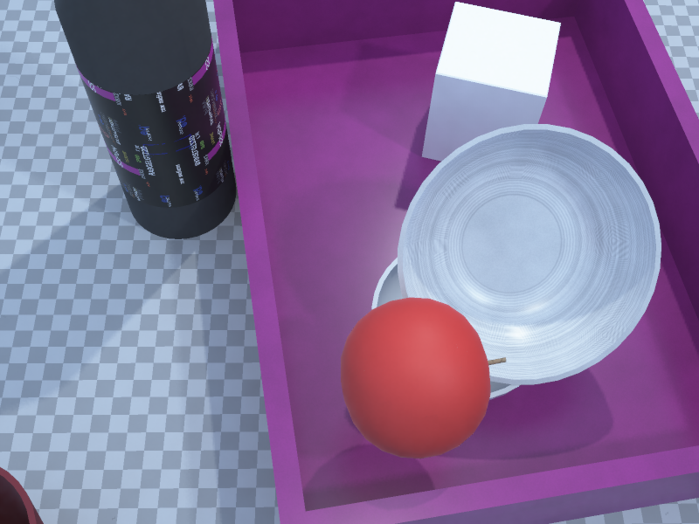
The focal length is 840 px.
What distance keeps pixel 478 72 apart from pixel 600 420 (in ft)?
0.76

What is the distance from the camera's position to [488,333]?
20.01 inches

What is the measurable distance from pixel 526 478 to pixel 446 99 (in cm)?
25.2

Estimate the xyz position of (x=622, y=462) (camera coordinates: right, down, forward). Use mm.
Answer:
(141, 103, 434)

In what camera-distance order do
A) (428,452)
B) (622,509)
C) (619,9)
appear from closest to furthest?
1. (428,452)
2. (622,509)
3. (619,9)

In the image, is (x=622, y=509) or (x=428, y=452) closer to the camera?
(x=428, y=452)

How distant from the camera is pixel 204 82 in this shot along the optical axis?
1.543ft

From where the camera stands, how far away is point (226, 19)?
57.9 centimetres

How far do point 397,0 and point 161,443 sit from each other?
367mm

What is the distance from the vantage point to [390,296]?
537mm

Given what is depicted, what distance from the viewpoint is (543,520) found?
478 millimetres

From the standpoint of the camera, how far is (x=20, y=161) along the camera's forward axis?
60.8 cm

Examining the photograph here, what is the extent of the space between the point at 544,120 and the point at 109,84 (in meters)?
0.33

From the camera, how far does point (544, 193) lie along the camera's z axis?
50.5 centimetres

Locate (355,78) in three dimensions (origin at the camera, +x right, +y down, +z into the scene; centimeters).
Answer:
(0.4, -14.2, 65.0)

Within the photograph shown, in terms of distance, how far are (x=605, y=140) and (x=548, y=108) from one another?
49 millimetres

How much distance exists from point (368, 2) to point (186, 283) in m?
0.25

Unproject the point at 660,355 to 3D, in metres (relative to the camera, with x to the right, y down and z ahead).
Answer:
(0.200, 0.060, 0.543)

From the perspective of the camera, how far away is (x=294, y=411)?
51.8 cm

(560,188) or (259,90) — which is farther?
(259,90)

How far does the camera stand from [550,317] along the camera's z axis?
0.51m

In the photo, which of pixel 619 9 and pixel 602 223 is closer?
pixel 602 223

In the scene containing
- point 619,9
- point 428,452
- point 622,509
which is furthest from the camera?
point 619,9
